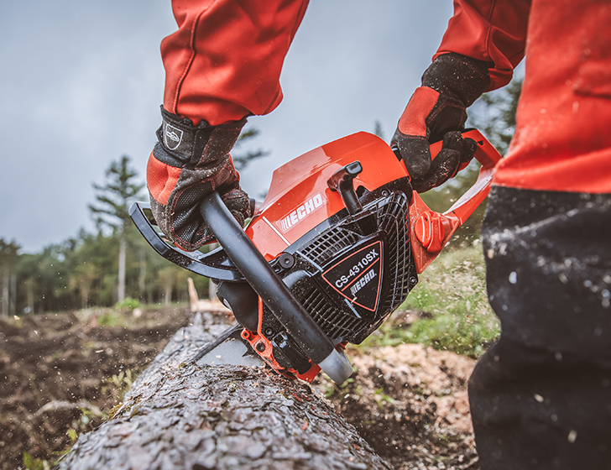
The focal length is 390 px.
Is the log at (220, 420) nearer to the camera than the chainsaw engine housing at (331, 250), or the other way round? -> the log
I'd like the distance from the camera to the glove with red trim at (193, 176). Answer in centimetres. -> 39.8 centimetres
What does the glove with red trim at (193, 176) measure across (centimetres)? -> 9.6 centimetres
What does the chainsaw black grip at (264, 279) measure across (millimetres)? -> 26 millimetres
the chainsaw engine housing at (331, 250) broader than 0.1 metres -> yes
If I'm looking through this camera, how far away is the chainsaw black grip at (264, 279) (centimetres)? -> 38.8 centimetres
